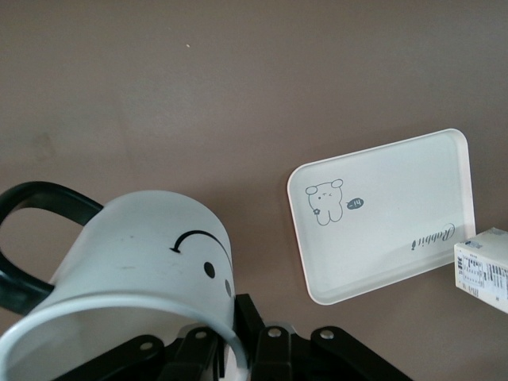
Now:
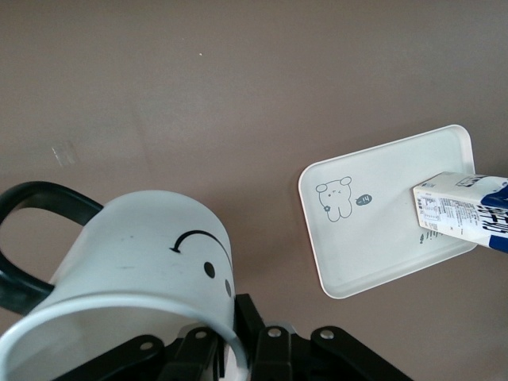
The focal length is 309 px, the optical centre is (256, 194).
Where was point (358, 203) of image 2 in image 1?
[349, 207]
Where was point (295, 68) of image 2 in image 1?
[288, 64]
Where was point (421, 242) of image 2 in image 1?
[412, 249]
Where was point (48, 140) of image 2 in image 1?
[23, 131]
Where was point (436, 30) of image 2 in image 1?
[437, 29]
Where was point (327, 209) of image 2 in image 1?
[316, 212]
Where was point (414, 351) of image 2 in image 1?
[402, 359]
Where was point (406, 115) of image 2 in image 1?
[402, 117]
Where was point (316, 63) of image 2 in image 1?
[310, 60]
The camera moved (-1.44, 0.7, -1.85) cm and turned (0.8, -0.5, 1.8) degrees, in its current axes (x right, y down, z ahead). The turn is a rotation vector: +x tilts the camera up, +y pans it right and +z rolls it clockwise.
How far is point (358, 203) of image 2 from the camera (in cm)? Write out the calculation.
In image 1: (349, 207)
Lens distortion: small
Corrected for the turn = (349, 207) rotated by (-0.8, 0.5, -1.8) degrees = (352, 208)
Shift in x = 352 − 358 = -6 px, too small to triangulate
Estimated depth ≈ 48.0 cm
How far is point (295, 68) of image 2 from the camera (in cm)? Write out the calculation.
In image 1: (288, 64)
Lens distortion: small
Corrected for the turn = (288, 64) rotated by (-0.8, 0.5, -1.8) degrees = (287, 68)
Shift in x = 287 − 295 = -8 px, too small to triangulate
Estimated depth ≈ 43.8 cm
